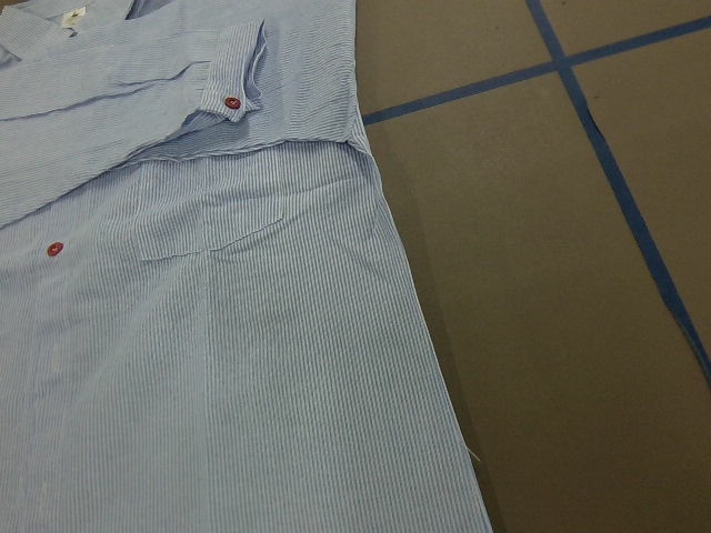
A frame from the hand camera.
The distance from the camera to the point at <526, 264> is 32.7 centimetres.
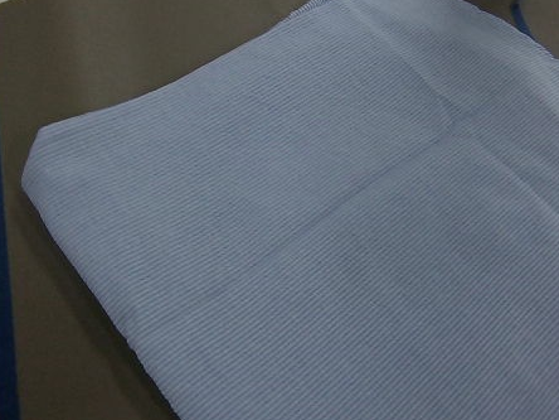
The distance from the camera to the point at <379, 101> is 40.7 centimetres.
